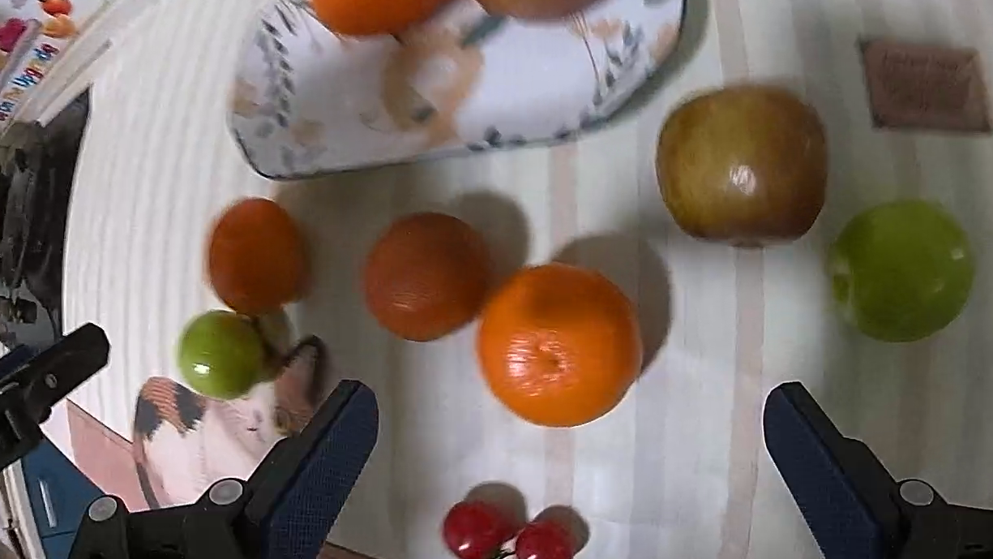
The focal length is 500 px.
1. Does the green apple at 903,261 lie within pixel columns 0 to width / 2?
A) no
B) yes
A
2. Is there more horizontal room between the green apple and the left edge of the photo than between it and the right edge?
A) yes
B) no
A
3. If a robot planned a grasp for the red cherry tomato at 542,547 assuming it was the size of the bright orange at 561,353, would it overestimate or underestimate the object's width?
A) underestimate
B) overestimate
B
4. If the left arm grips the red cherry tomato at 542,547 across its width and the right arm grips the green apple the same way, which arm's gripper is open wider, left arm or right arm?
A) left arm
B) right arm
B
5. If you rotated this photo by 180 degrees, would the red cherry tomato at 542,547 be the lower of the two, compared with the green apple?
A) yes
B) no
B
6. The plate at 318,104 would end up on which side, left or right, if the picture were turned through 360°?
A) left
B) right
A
